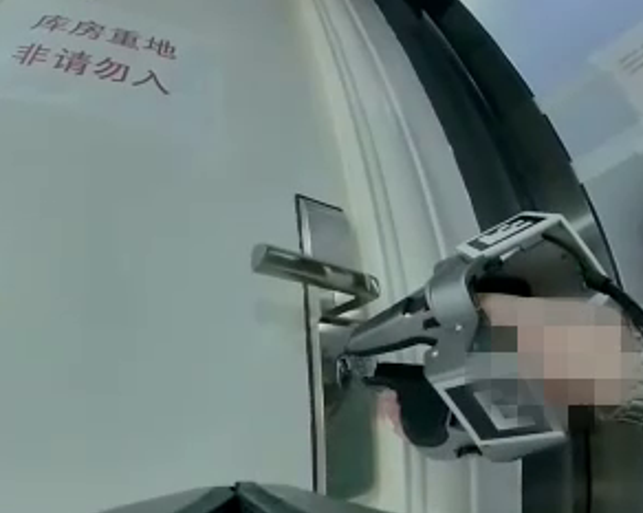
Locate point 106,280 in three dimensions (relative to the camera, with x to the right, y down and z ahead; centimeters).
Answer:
(-16.6, 1.4, 22.4)

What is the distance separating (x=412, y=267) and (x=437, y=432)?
0.746 ft

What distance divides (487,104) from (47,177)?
0.87 m

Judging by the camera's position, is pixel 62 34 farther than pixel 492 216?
No

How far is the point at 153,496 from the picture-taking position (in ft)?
0.57

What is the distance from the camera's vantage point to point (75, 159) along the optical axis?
9.82 inches

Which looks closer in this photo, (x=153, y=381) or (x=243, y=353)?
(x=153, y=381)

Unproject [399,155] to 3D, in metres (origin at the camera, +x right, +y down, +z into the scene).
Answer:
(0.114, -0.146, 0.496)

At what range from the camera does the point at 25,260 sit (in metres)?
0.19

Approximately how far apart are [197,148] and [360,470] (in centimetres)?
36.9

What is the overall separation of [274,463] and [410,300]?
0.17 meters

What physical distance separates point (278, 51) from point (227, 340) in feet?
1.63

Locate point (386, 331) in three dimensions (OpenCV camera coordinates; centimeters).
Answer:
(5.2, 5.7, 25.9)

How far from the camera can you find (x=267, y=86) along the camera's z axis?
467mm

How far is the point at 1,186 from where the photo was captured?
0.647 ft

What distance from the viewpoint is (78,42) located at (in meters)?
0.31

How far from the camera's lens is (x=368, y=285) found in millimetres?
305

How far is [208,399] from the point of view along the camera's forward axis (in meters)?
0.23

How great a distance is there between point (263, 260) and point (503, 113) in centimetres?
75.8

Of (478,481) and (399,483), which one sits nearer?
(399,483)

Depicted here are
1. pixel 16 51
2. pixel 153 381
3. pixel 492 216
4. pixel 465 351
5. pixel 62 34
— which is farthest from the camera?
pixel 492 216

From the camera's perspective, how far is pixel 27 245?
19.4 cm

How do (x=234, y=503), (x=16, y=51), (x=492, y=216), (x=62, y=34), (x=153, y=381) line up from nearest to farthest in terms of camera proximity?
(x=234, y=503), (x=153, y=381), (x=16, y=51), (x=62, y=34), (x=492, y=216)
